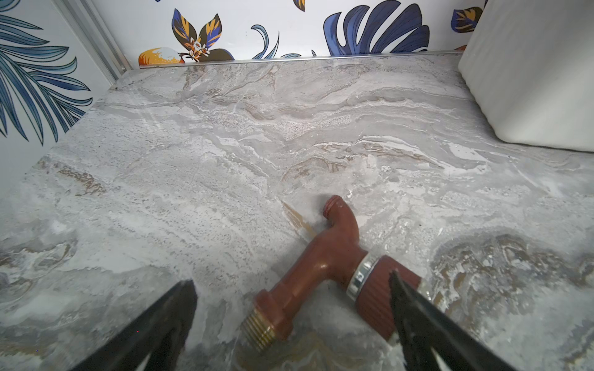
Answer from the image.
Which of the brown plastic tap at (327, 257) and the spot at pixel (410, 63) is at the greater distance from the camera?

the spot at pixel (410, 63)

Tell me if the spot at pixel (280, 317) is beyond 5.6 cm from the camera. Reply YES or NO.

YES

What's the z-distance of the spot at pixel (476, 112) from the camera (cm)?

25.7 cm

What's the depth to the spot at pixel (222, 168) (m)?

0.219 m

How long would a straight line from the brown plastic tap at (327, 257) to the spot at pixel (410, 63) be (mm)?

353 mm

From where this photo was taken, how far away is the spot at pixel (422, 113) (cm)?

26.1 cm

